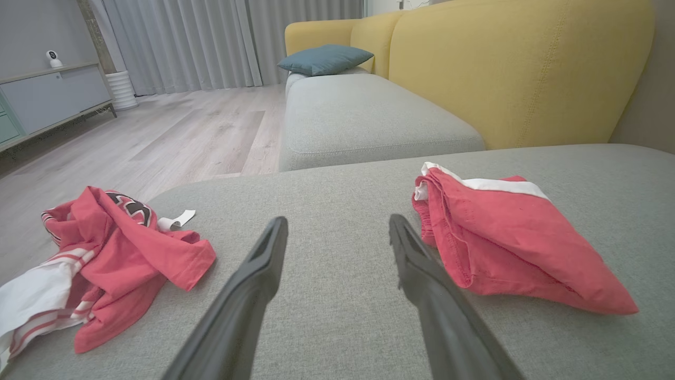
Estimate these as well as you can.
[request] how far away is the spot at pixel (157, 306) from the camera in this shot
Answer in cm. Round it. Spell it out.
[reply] Twenty-four centimetres.
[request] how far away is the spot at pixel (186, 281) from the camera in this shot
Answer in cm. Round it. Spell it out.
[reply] Twenty-four centimetres.
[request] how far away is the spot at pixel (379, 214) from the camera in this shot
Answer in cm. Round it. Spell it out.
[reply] Thirty-three centimetres.
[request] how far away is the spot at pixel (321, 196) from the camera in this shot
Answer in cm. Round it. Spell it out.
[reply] Thirty-eight centimetres.
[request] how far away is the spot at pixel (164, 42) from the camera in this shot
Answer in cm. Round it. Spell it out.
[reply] Three hundred sixteen centimetres.
